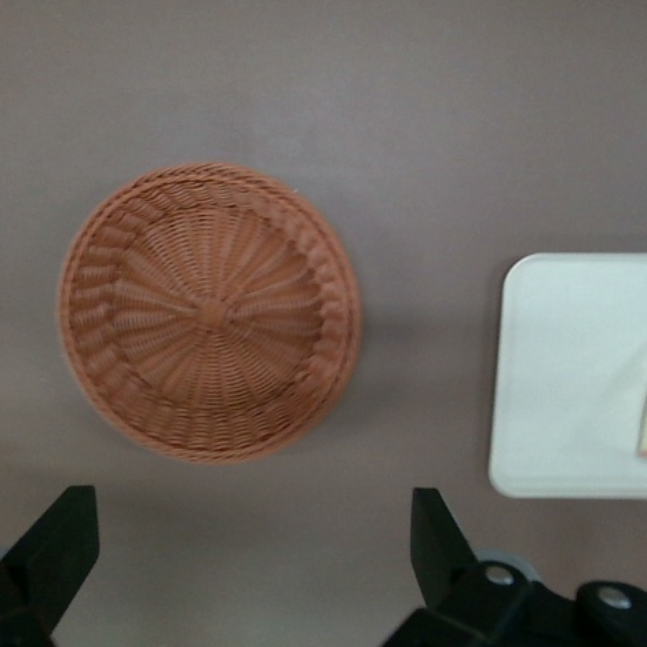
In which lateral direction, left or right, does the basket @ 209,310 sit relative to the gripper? Left
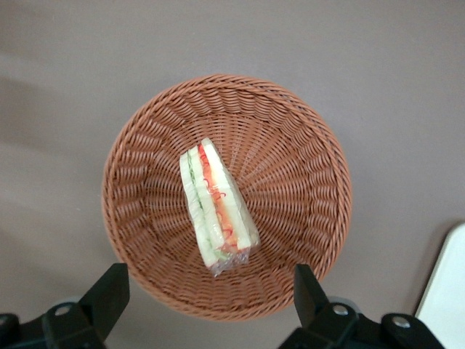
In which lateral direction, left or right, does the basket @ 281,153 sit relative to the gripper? Right
